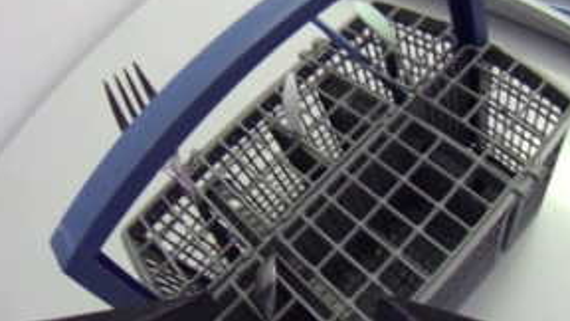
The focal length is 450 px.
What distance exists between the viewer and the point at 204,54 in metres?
0.14

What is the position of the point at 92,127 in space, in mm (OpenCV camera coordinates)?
(-234, -42, 509)

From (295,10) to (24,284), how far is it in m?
0.44

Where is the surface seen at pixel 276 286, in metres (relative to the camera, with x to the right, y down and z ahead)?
(-0.004, 0.056, 0.194)

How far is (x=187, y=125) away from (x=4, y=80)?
0.57 metres

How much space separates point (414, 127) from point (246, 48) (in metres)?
0.11

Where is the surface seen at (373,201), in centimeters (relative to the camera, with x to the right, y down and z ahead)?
(4.0, 1.9, 20.2)

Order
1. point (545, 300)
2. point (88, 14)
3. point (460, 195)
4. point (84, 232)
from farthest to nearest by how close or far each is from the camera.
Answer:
1. point (88, 14)
2. point (545, 300)
3. point (460, 195)
4. point (84, 232)

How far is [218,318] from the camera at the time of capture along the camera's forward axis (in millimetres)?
194

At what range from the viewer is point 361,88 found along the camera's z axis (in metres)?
0.23

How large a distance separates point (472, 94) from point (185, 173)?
158 mm

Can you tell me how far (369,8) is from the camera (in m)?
0.24

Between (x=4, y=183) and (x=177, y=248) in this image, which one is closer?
(x=177, y=248)

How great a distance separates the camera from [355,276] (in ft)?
0.62

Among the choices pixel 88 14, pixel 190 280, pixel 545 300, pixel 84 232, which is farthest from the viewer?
pixel 88 14

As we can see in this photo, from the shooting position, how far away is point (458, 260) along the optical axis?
0.17m

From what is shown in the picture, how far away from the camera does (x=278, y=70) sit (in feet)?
1.46

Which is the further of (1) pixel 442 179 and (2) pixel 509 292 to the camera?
(2) pixel 509 292

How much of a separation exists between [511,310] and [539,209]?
0.07 meters

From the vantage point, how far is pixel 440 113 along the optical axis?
215 mm

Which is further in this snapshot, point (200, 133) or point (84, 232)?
point (200, 133)

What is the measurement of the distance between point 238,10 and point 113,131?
206 millimetres

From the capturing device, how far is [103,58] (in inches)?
22.99
